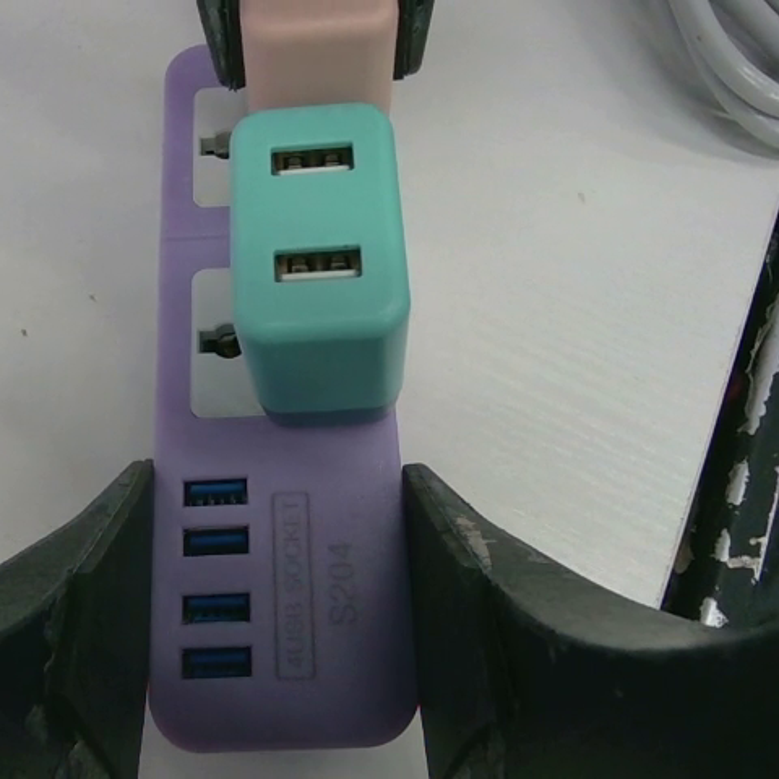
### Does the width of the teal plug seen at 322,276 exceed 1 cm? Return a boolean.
True

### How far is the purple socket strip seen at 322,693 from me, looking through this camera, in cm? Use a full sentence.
The purple socket strip seen at 322,693 sits 12.1 cm from the camera.

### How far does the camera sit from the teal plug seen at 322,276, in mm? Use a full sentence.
In camera coordinates, the teal plug seen at 322,276 has a depth of 101 mm.

